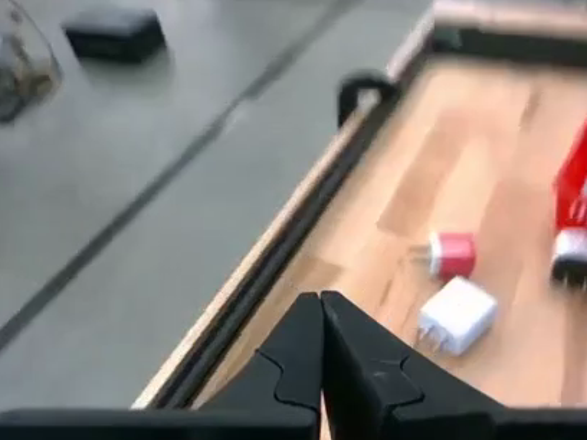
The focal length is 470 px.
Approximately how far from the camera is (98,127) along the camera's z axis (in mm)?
2225

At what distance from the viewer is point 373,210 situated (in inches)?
18.14

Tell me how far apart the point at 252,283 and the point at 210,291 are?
110.6 cm

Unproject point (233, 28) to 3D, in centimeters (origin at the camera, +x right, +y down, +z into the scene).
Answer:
(-36.4, -115.9, 281.6)

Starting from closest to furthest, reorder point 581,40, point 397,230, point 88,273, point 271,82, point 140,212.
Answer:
point 397,230, point 581,40, point 88,273, point 140,212, point 271,82

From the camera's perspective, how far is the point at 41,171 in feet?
6.681

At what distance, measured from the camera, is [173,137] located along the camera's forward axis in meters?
2.090

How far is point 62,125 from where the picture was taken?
227.9 centimetres

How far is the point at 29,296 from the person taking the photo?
60.35 inches

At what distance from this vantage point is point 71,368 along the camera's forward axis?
4.337 feet

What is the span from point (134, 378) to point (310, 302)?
1.334 meters

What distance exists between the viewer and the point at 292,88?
2250mm

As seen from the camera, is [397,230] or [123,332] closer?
[397,230]

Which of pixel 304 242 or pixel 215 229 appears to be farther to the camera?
pixel 215 229

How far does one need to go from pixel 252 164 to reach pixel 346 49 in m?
0.977

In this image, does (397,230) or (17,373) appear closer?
(397,230)

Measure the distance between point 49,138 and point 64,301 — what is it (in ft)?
3.460

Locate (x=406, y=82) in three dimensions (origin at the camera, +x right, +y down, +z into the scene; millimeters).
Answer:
(142, -174, 599)

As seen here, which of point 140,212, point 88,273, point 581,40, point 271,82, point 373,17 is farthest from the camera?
point 373,17

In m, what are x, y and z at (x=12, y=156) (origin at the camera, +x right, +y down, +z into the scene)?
(-1.334, -0.303, 2.151)

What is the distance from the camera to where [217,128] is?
2093mm

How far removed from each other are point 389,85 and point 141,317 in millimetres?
1137

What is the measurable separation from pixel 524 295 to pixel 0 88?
303.1 centimetres
